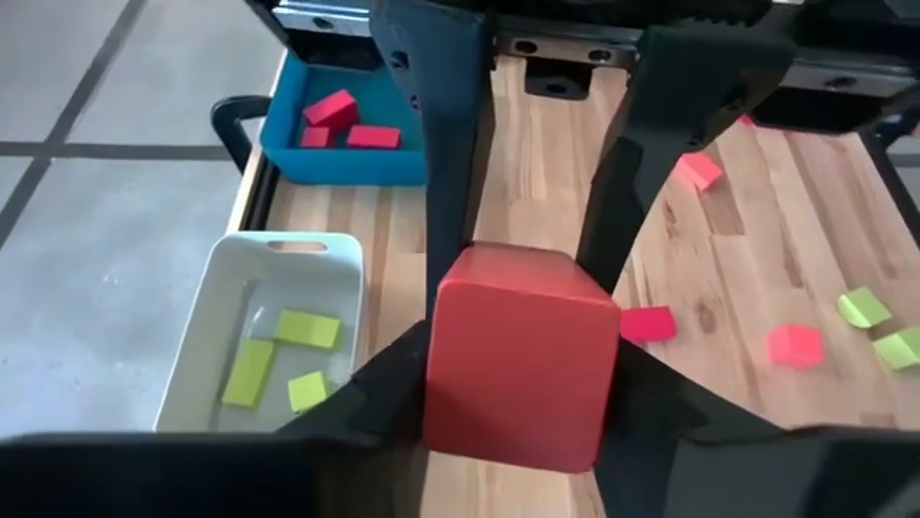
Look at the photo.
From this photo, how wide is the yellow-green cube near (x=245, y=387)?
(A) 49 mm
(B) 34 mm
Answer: (B) 34 mm
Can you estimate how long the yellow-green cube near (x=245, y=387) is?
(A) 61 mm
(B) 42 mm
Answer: (A) 61 mm
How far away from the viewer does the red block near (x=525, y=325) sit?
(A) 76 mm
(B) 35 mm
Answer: (A) 76 mm
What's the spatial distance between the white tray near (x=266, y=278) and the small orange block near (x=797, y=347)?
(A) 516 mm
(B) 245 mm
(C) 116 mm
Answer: (A) 516 mm
